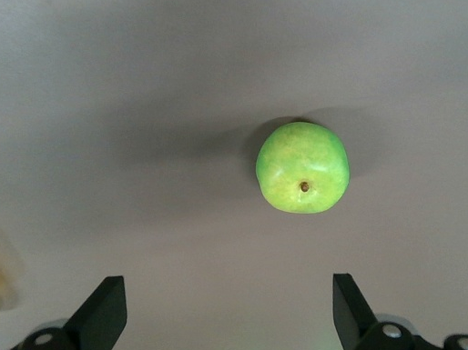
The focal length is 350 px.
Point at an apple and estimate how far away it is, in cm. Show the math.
Position in the image: (301, 161)
Edges: (256, 167), (348, 167)
Size in the image = 348 − 256 = 92 px
Physical size ≈ 7.8 cm
Distance = focal length × physical size / size in the image = 350 × 7.8 / 92 = 29.7 cm
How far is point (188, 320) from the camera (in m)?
0.492
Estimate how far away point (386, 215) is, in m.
0.389
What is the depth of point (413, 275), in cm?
43.5
